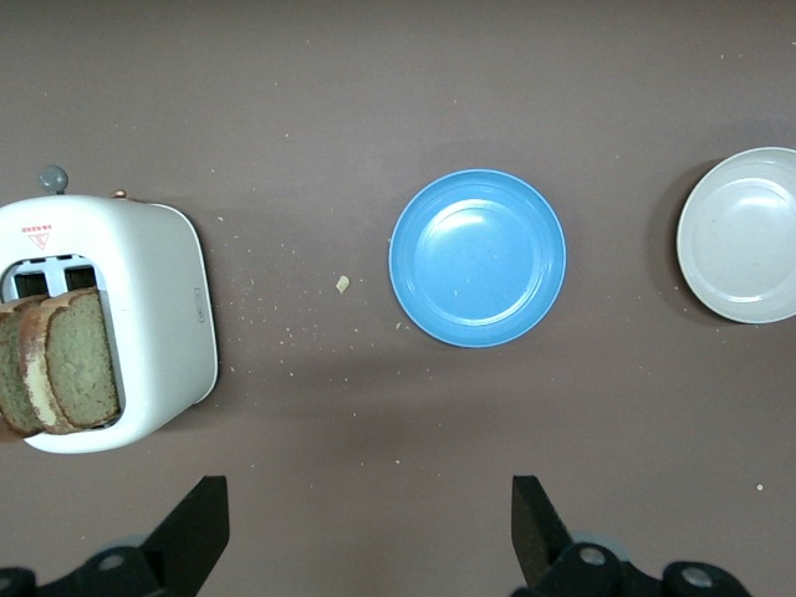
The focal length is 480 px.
**the slice at [65, 353], width**
~7.1 cm

**How long is the slice at [65, 353] physically?**
~10.5 cm

**What's the distance to the toaster from the camera position?**
~41.2 cm

**The slice at [65, 353] is how far from the camera?**
~35.8 cm

